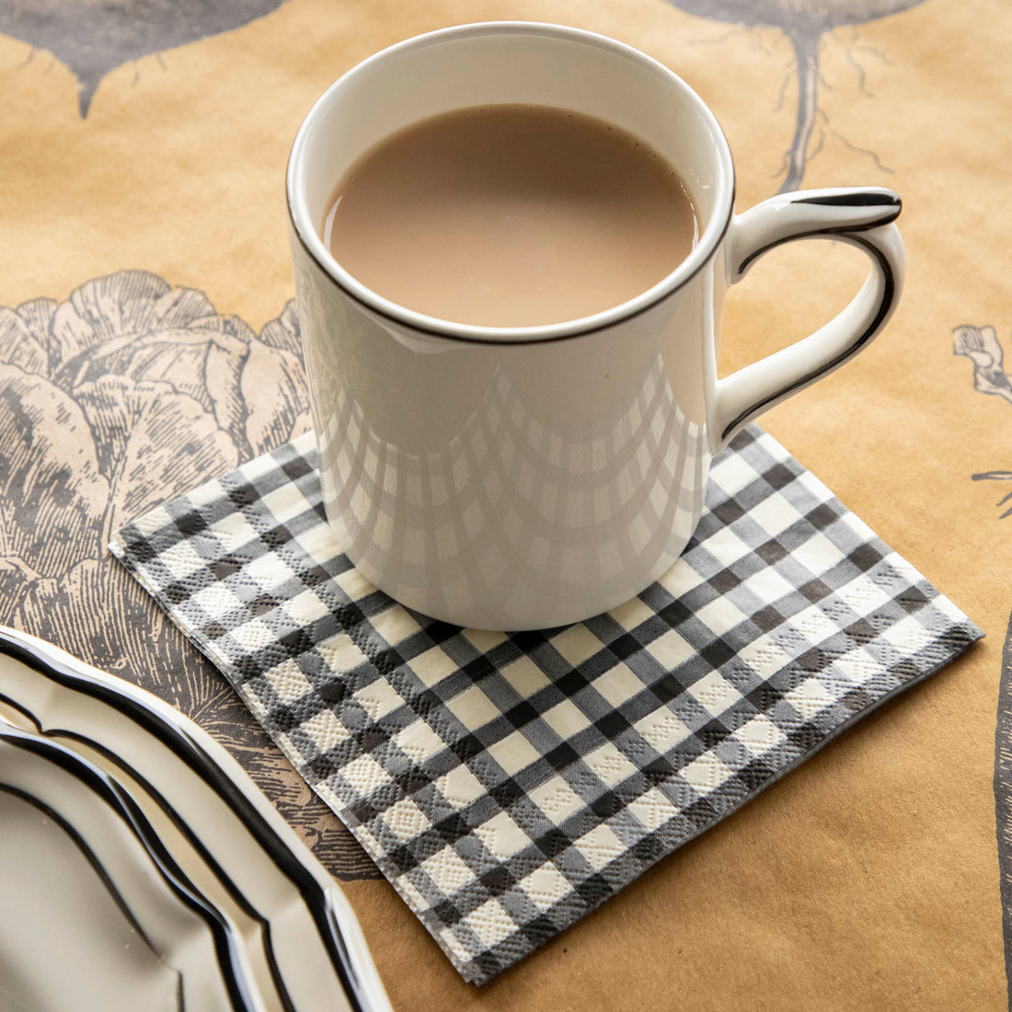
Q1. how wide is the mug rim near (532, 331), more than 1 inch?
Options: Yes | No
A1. Yes

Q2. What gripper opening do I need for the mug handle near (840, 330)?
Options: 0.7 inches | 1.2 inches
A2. 1.2 inches

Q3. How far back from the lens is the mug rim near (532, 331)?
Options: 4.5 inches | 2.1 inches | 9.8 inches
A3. 9.8 inches

